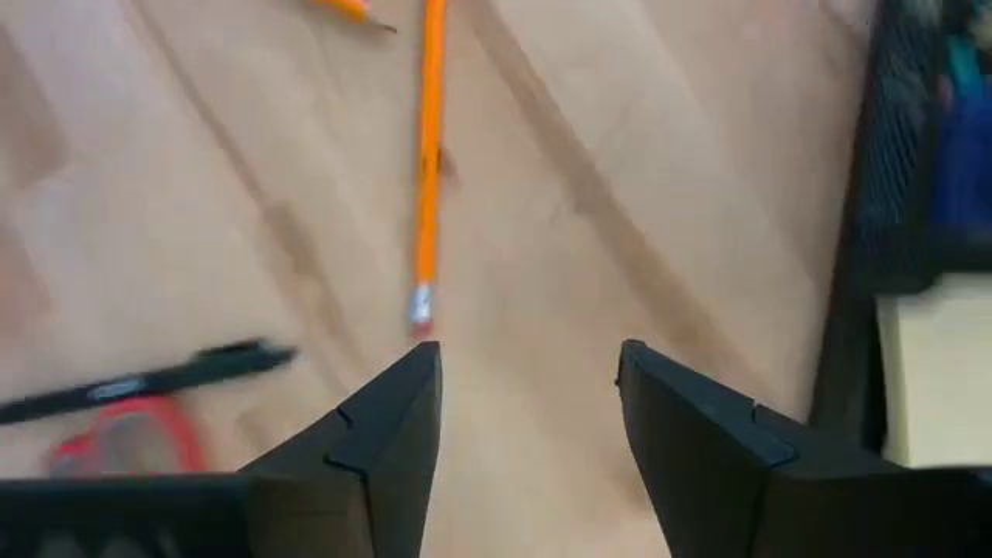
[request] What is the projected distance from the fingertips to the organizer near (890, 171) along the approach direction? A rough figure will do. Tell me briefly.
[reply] Approx. 0.07 meters.
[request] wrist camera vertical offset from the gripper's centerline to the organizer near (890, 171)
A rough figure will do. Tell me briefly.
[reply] Offset is 0.03 meters up.
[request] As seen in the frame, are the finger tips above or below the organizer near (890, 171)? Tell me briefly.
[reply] The finger tips appear below the organizer near (890, 171) in the frame.
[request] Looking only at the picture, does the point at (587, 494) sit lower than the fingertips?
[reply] Yes.
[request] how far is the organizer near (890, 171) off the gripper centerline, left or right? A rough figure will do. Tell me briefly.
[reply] Estimate: 0.12 meters to the right.
